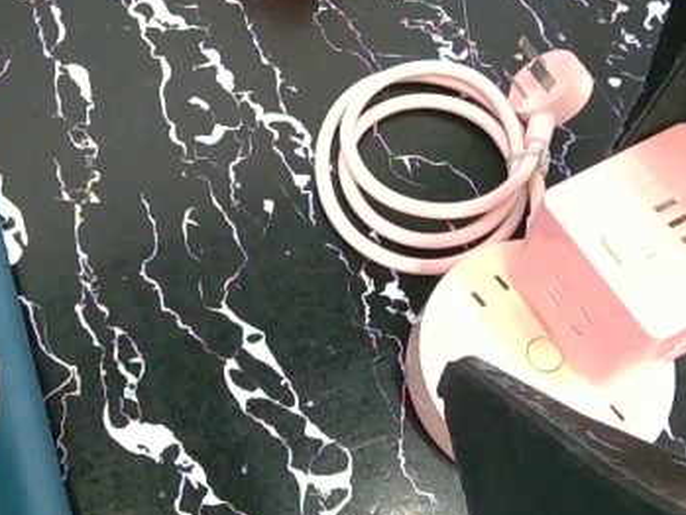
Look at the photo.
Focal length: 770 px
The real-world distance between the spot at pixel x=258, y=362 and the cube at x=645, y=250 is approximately 16.0 cm.
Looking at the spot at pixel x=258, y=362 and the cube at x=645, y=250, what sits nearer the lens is the cube at x=645, y=250.
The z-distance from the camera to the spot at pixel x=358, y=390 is 33.2 cm.
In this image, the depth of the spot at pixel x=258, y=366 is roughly 33.2 cm.
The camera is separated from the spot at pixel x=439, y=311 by 31.9 cm.
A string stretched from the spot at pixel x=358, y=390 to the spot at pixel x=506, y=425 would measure 21.1 cm.
